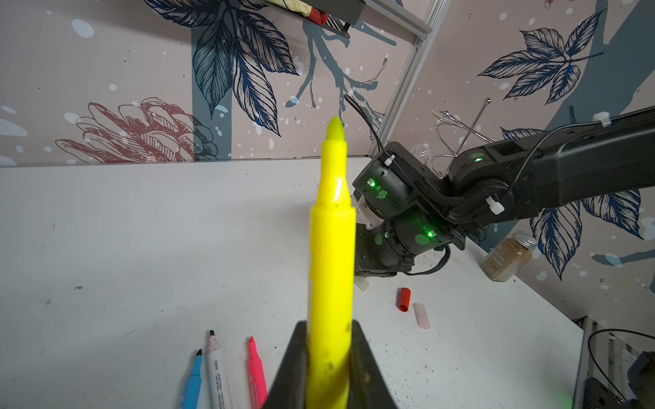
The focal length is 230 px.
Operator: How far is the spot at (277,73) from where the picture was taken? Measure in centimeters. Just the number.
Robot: 57.5
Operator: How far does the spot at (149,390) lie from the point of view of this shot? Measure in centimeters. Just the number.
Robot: 22.2
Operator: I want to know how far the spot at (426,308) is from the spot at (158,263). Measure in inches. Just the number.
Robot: 17.0
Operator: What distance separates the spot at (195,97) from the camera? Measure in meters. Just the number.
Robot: 0.502
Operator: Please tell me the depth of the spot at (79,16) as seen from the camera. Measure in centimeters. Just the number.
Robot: 35.3
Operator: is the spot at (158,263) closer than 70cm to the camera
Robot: yes
